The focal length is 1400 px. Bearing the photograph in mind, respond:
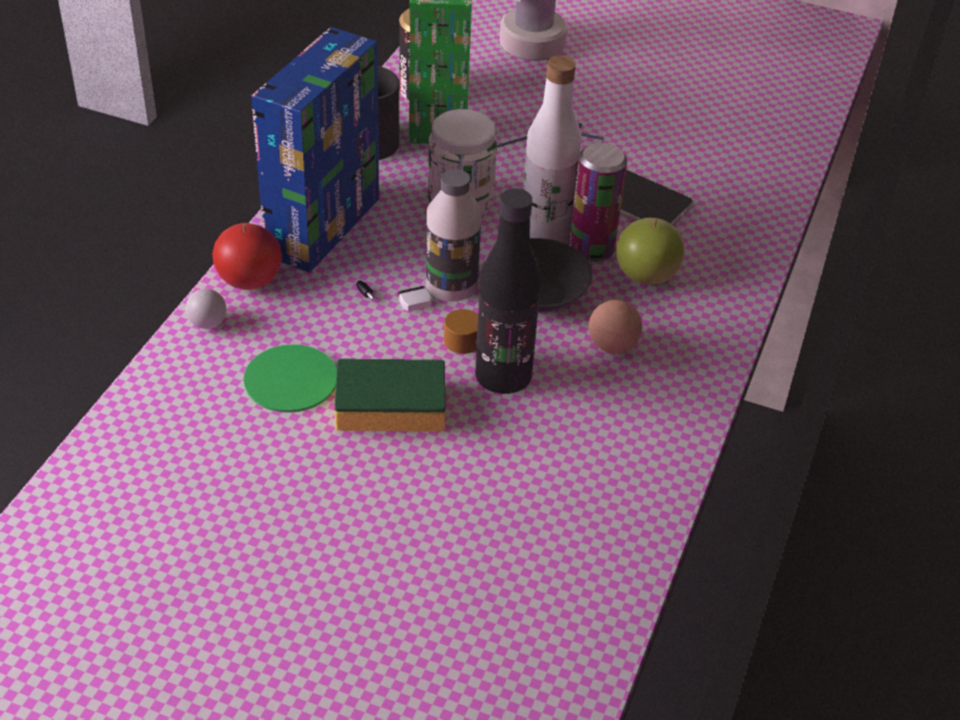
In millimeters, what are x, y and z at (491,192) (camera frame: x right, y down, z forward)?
(14, -197, 1644)

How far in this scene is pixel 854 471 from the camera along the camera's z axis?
248.3cm

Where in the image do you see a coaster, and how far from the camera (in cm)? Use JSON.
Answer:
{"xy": [290, 378], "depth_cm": 144.1}

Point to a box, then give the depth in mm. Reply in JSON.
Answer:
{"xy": [318, 145], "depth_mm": 1477}

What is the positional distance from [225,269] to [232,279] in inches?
0.52

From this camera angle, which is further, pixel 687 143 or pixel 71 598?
pixel 687 143

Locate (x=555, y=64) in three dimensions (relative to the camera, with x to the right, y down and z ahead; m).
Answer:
(0.080, -0.312, 1.472)

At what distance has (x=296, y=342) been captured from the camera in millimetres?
1486

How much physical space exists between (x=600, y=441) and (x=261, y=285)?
413 millimetres

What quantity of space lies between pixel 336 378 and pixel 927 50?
718 millimetres

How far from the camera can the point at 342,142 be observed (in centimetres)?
152.6

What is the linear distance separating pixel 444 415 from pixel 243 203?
168.8 cm

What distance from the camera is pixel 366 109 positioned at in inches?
61.09

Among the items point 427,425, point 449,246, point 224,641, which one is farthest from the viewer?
point 449,246

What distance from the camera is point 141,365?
145.2 centimetres

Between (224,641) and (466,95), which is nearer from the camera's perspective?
(224,641)

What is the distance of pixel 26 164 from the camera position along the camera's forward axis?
302.7cm

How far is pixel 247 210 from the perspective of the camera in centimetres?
294.4

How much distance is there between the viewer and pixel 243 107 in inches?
126.57
